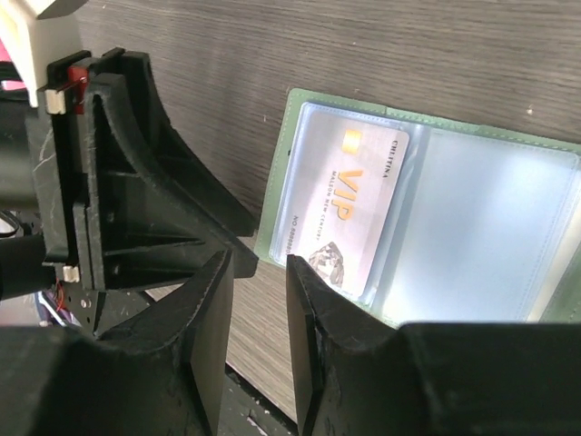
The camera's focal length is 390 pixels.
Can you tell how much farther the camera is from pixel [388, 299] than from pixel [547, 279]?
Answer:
0.034 m
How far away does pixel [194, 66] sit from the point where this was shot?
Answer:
0.267 m
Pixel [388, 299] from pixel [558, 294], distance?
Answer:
0.068 m
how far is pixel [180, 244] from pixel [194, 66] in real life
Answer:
0.141 m
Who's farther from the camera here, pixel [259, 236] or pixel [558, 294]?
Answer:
Pixel [259, 236]
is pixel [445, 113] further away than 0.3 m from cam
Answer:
Nope
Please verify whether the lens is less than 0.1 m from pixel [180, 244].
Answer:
Nope
